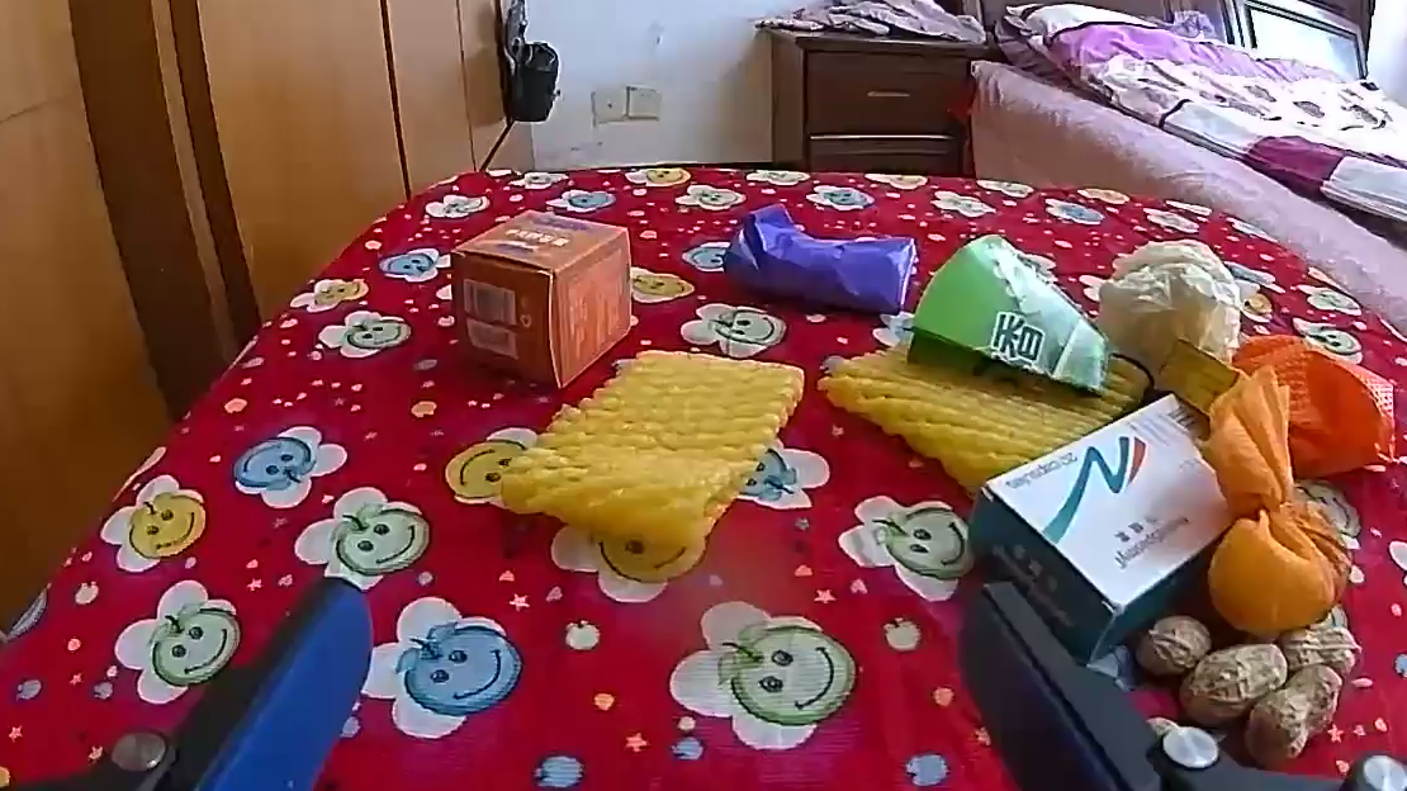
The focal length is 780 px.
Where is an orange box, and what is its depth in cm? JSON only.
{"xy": [539, 292], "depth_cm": 24.6}
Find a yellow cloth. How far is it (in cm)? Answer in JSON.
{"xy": [659, 451], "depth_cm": 20.6}
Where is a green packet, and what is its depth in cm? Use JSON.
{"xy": [990, 315], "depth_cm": 23.1}
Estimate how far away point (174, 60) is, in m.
0.371
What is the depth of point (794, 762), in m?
0.139
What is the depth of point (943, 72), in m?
1.620
